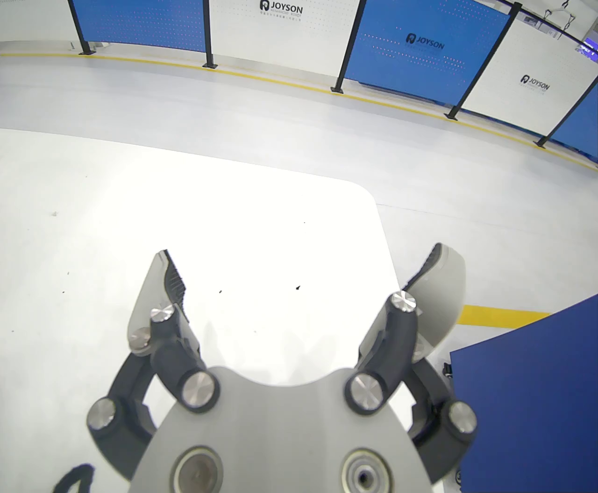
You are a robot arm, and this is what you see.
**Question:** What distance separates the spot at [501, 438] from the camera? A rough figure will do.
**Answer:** 2 ft

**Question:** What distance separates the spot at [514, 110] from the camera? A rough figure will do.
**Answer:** 8 ft

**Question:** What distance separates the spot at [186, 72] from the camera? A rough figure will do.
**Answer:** 7 ft

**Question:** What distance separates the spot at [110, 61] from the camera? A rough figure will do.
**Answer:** 7 ft

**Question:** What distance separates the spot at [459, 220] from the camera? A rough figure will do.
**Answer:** 5 ft

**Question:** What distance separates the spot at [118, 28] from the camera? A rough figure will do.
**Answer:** 7 ft

